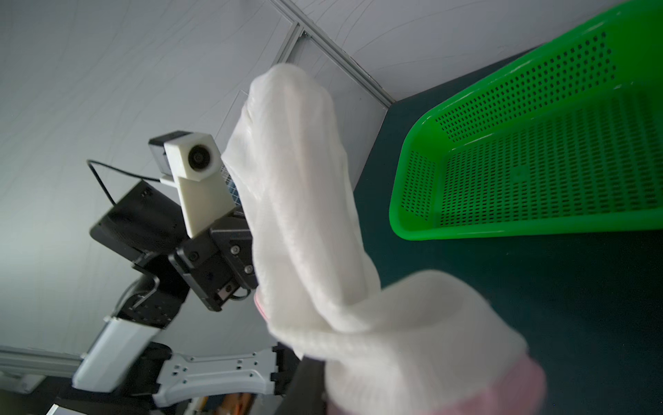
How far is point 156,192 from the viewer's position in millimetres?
237

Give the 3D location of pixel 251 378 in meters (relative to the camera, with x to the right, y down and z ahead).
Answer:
(-0.160, 0.296, 0.419)

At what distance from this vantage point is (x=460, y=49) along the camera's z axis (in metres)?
0.566

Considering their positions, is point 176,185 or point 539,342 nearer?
point 176,185

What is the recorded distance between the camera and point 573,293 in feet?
0.915

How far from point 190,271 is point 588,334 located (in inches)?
16.14

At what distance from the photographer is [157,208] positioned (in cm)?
23.6

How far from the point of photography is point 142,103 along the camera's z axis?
57.6 cm

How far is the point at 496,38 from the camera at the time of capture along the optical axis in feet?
1.671

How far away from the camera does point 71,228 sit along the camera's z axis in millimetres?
546

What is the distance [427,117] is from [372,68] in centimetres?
36.3

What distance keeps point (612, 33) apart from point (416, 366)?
0.459 meters

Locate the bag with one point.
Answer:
(305,215)

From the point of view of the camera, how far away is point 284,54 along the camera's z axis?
693 mm

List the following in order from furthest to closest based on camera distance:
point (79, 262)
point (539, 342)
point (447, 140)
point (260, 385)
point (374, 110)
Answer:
1. point (374, 110)
2. point (79, 262)
3. point (447, 140)
4. point (260, 385)
5. point (539, 342)

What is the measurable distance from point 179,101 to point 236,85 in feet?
0.495

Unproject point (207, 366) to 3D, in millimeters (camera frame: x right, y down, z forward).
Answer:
(-233, 269, 408)
